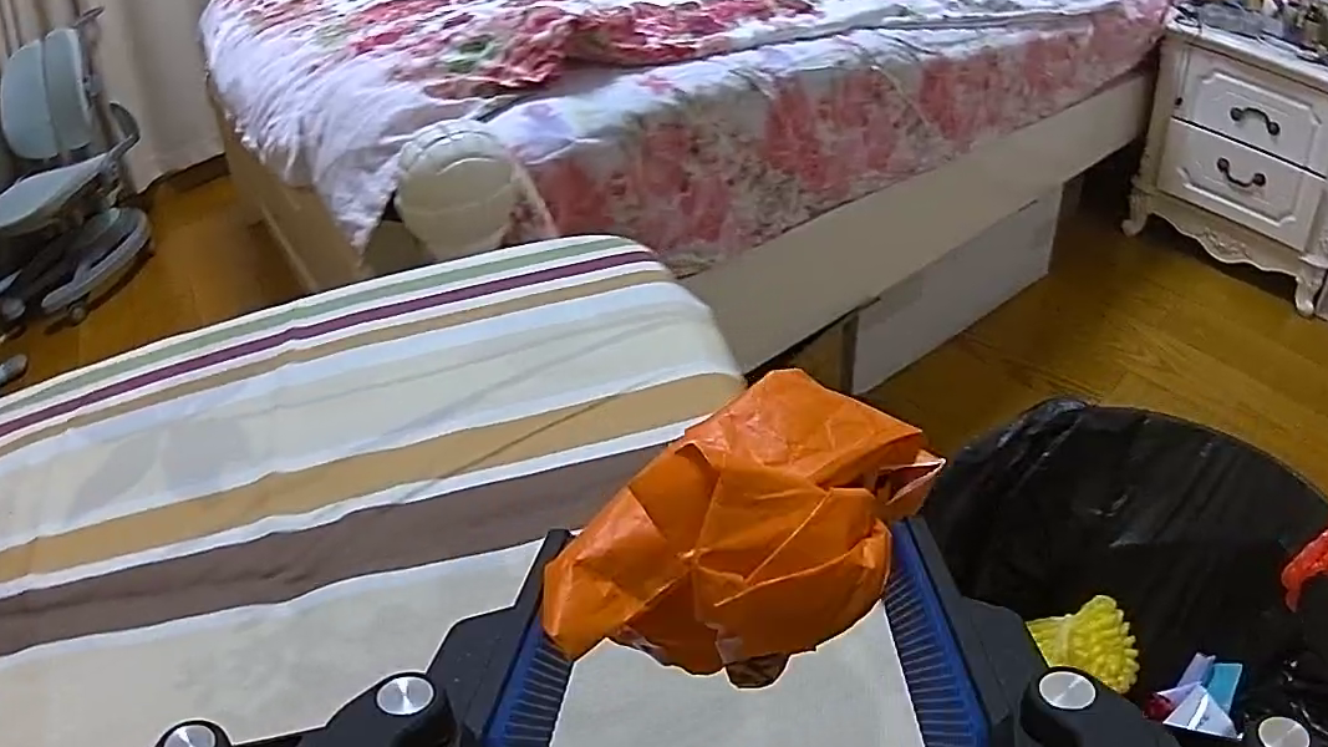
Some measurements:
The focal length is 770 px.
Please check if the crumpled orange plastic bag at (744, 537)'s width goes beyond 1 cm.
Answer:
yes
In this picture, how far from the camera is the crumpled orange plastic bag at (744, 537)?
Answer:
9.3 cm
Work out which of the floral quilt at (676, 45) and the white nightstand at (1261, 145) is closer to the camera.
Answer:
the floral quilt
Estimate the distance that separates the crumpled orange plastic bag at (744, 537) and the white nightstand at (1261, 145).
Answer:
177.9 cm
